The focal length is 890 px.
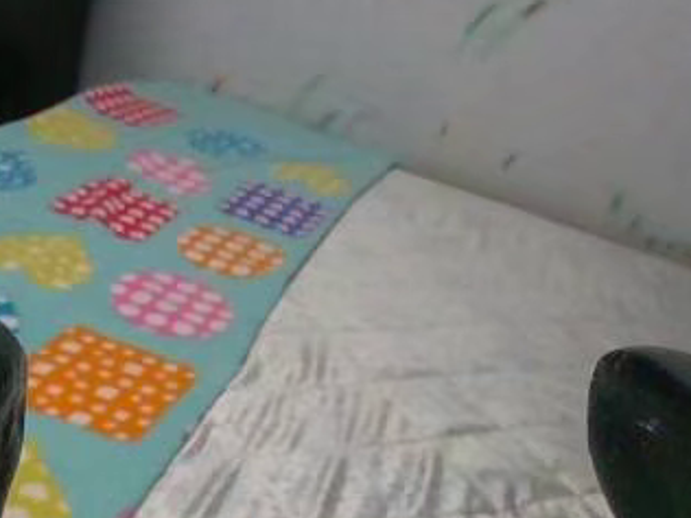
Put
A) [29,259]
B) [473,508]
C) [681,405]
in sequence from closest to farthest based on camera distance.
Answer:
[681,405] < [473,508] < [29,259]

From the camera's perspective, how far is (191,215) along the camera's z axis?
1.060 metres

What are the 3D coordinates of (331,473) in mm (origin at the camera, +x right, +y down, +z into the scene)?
(-12, 171, 702)

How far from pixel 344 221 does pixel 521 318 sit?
0.875ft

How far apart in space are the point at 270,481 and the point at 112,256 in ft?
1.169

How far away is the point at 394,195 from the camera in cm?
133.5

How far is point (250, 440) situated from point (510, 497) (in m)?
0.221

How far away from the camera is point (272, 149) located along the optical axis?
4.399 ft

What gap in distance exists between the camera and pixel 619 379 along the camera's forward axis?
10.0 centimetres

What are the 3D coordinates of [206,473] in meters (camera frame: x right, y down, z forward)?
(-0.105, 0.163, 0.658)

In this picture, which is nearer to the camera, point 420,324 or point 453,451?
point 453,451

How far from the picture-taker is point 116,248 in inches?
36.84

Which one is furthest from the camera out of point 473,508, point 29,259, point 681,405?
point 29,259

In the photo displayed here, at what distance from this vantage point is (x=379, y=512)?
674mm

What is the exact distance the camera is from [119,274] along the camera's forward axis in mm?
891

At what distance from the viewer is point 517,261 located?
48.69 inches

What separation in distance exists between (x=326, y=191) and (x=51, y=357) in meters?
0.601

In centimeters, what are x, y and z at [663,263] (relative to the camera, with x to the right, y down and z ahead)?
(47.9, 1.0, 140.9)

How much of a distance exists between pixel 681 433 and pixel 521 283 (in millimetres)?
1107

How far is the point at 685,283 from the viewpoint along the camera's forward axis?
135.3 centimetres

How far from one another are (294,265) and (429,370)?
21.7 centimetres

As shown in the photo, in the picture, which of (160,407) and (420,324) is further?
(420,324)

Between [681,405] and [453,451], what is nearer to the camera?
[681,405]
